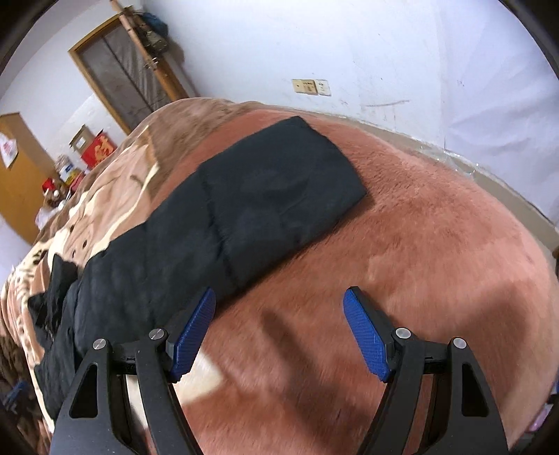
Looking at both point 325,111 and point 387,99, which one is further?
point 325,111

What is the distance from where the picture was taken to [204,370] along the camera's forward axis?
147 millimetres

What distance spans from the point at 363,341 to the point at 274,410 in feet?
0.281

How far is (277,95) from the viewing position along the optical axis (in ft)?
3.938

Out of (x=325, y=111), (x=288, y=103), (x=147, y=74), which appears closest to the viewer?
(x=325, y=111)

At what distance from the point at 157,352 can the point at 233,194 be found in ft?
0.425

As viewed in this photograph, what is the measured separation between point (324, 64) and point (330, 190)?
981 mm

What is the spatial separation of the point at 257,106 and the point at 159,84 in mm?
2907

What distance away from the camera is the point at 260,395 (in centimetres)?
11.9

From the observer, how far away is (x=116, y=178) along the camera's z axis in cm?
56.3

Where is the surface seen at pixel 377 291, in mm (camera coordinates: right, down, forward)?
(58, 33, 114)

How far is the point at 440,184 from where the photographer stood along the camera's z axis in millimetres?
127

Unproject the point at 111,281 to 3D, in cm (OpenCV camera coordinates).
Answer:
(-18.2, 5.1, 17.8)

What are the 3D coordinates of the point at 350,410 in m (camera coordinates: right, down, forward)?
(0.042, 0.102, 0.090)

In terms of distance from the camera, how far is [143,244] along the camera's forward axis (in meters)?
0.200

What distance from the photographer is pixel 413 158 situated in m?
0.155

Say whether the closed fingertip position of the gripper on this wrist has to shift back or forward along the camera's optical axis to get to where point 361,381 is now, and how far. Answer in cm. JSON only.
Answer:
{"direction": "back", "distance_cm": 3.4}

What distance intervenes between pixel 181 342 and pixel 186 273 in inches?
4.02

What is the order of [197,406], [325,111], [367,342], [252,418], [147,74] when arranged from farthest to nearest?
[147,74] > [325,111] > [197,406] > [252,418] > [367,342]

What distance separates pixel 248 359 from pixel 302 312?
0.054m

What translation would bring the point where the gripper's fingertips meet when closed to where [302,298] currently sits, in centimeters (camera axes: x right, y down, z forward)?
(1.5, 0.4, 0.5)

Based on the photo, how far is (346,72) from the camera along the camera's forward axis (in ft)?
2.319

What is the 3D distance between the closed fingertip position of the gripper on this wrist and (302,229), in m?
0.046

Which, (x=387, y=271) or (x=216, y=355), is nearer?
(x=387, y=271)

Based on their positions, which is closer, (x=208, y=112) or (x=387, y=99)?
(x=208, y=112)

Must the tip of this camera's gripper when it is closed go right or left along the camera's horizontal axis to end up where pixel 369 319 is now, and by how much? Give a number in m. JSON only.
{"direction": "right", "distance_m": 0.038}

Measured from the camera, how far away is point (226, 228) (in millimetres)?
159
